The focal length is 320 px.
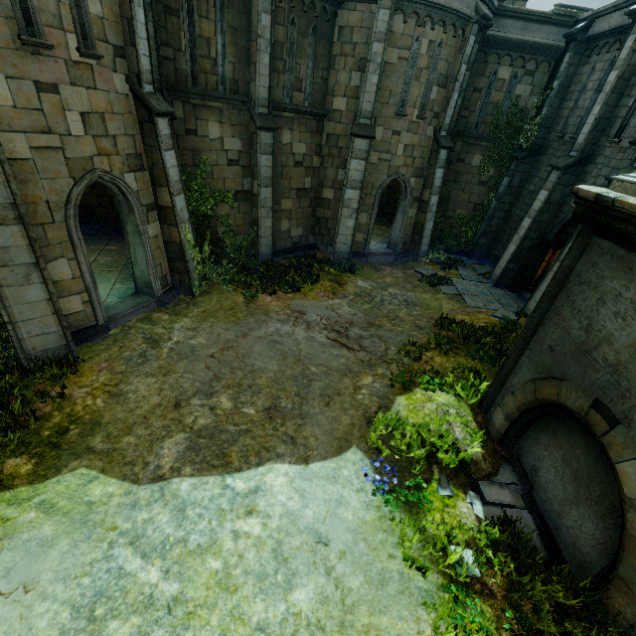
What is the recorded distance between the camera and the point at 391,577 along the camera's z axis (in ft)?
14.9

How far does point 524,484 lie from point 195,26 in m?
14.3

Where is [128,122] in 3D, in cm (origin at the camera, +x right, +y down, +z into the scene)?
(-477, -492, 802)

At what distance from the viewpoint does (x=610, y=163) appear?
11.0 meters

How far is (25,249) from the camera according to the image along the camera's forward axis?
6.46 meters

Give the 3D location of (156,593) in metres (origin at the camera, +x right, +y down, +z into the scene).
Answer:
(-2.04, 3.48, 4.01)

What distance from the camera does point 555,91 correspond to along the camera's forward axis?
13.7 meters

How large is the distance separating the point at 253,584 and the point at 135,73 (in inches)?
423

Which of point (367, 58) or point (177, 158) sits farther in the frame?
point (367, 58)

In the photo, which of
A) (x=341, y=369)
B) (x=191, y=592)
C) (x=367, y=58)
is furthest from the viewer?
(x=367, y=58)

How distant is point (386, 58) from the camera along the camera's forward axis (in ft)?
39.9

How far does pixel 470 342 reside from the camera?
9.96 metres

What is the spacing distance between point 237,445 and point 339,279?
8.61 m

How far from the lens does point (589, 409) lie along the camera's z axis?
479cm

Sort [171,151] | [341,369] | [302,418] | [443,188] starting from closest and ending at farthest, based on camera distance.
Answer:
[302,418]
[341,369]
[171,151]
[443,188]

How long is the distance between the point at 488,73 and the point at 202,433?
18.4 meters

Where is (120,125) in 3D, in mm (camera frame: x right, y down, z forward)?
(-4839, -4717, 7801)

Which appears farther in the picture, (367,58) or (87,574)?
(367,58)

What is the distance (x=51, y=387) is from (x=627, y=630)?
1025 centimetres

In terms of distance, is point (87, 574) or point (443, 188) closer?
point (87, 574)

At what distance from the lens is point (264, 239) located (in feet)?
44.0

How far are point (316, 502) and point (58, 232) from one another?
7.99m

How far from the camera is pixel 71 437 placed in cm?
601
